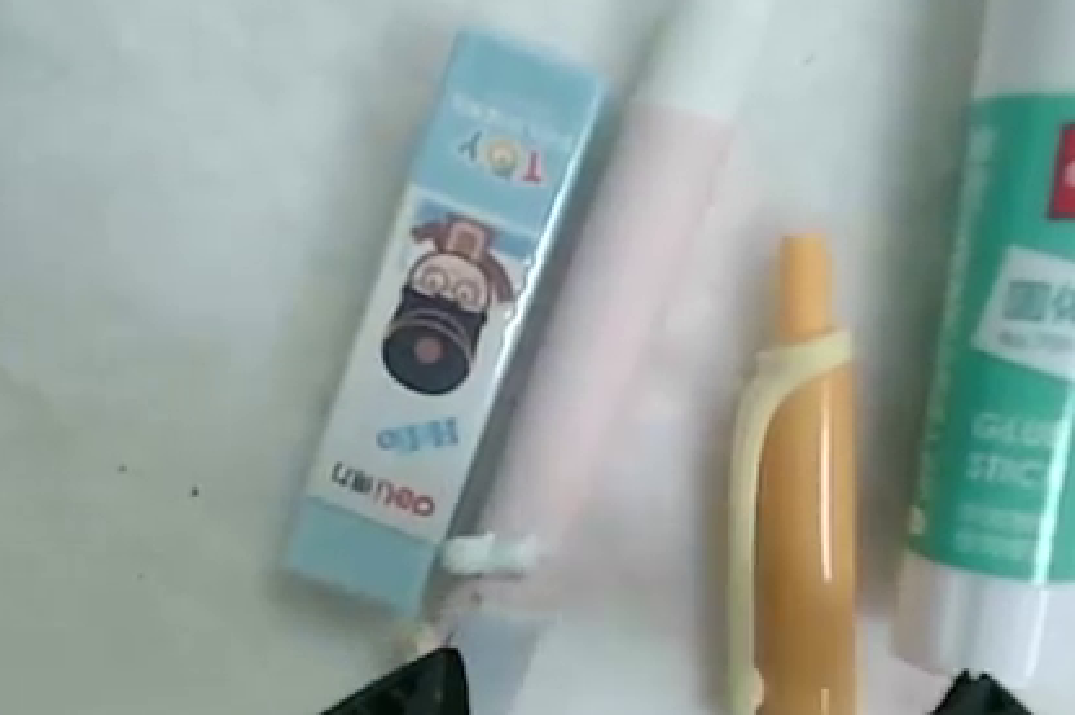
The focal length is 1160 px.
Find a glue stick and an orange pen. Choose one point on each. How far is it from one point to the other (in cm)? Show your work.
Glue stick: pixel (1040, 270), depth ≈ 11.6 cm
Orange pen: pixel (793, 661), depth ≈ 13.5 cm
Difference across the image ≈ 4.6 cm
Depth difference = 13.5 − 11.6 = 1.9 cm
Total distance = √(difference across the image² + depth difference²) = √(4.6² + 1.9²) = 5.0 cm
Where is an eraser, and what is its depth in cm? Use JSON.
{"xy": [446, 309], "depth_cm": 12.0}
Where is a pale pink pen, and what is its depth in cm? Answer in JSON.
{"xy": [625, 270], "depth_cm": 12.5}
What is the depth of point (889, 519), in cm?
13.8
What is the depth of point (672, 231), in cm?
12.5
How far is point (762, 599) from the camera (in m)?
0.135
